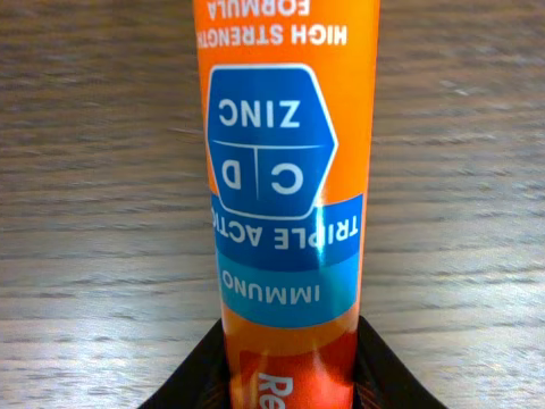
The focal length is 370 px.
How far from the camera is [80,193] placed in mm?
89

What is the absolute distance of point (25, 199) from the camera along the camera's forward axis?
9.1 cm

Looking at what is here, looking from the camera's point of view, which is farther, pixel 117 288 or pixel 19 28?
pixel 117 288

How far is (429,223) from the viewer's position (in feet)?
0.28

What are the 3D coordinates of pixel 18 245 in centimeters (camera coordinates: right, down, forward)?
(-6.3, 1.0, 9.5)

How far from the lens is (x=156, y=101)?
0.262 ft

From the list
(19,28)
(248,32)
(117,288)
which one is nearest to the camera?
(248,32)

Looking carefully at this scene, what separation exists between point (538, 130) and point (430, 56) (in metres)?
0.03

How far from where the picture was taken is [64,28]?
0.08m

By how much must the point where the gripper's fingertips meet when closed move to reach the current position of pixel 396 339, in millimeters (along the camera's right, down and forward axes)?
(29, 3, 3)

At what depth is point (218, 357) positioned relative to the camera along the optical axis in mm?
73

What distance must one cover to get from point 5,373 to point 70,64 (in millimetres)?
92

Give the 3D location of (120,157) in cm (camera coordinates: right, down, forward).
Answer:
(-3.4, -1.1, 8.5)

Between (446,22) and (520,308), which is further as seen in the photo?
(520,308)

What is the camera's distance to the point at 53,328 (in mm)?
104

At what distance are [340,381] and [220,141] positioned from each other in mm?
52

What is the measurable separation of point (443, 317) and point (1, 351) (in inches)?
4.84

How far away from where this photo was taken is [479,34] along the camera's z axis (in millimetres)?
70

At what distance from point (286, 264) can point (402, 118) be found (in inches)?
1.62

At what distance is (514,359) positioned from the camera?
0.10 m

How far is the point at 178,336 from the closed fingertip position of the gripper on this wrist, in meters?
0.03

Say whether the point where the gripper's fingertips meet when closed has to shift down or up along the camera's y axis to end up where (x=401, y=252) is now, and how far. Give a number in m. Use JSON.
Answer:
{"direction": "up", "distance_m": 0.022}

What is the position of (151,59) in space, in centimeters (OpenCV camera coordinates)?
(-2.5, -3.0, 7.7)

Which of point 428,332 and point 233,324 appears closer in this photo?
point 233,324

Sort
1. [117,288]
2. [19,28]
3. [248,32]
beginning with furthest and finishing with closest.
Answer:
[117,288]
[19,28]
[248,32]

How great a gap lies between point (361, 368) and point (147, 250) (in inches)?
2.25

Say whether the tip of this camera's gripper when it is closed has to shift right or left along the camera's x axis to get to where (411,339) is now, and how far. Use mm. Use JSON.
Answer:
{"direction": "right", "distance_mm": 33}
